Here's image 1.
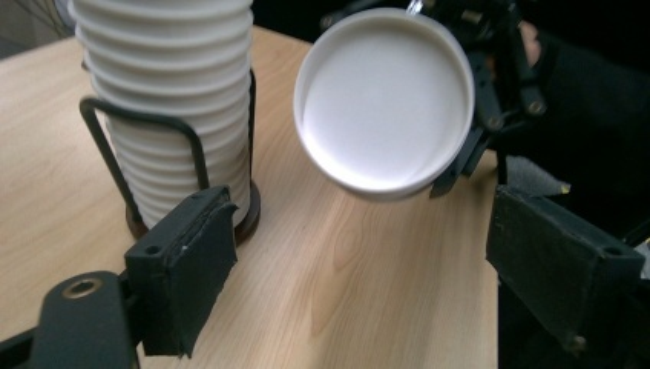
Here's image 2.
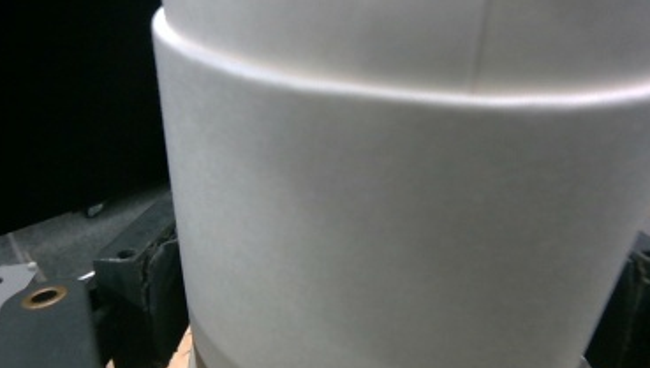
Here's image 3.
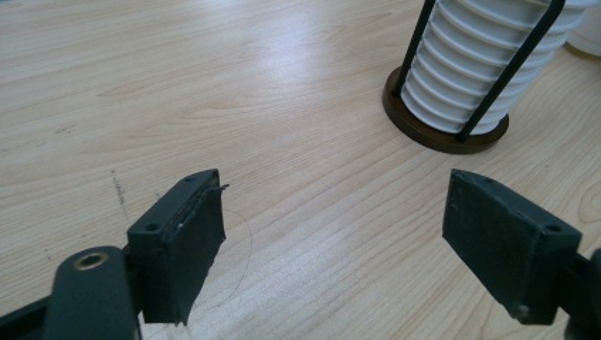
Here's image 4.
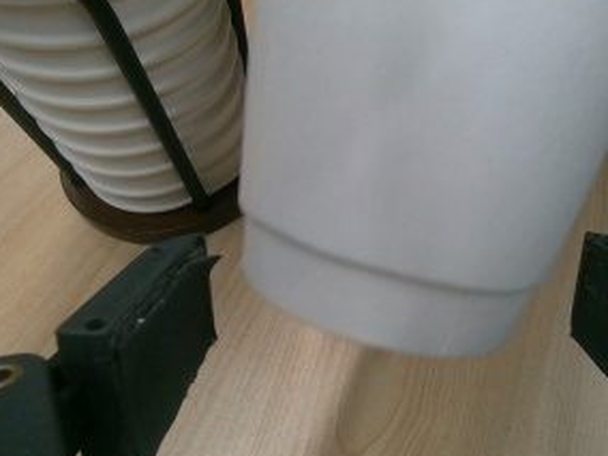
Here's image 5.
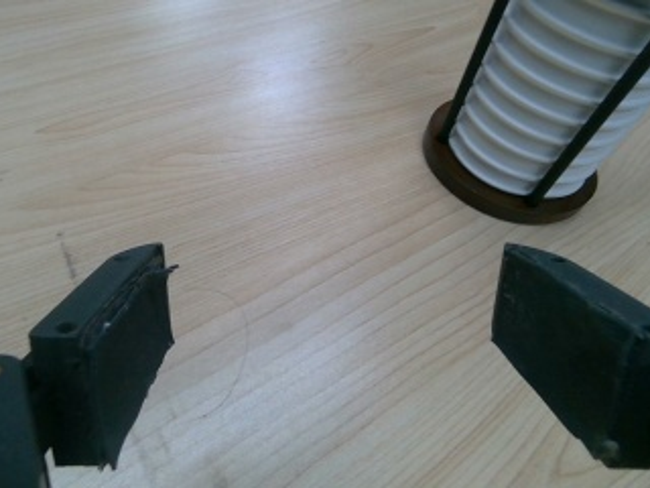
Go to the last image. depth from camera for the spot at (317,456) 17.0 cm from the camera.
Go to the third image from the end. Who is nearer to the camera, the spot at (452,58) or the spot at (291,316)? The spot at (291,316).
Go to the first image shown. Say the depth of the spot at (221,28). Estimated at 16.3 cm.
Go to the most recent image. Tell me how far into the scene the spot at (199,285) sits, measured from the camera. I'd estimate 20.4 cm.
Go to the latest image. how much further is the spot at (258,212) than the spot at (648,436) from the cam About 16.3 cm further away.
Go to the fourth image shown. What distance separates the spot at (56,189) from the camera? It's about 24.4 cm away.
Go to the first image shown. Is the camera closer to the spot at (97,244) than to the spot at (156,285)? No.
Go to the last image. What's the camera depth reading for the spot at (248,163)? It's about 25.7 cm away.
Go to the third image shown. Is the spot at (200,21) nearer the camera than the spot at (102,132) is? No.
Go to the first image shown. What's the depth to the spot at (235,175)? Close to 23.3 cm.
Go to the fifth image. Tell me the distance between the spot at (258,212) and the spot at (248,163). They're about 3.8 cm apart.
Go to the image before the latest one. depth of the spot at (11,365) Depth: 6.7 cm.
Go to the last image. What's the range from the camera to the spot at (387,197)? The depth is 25.8 cm.
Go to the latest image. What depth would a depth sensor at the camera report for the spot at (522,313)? Roughly 9.4 cm.
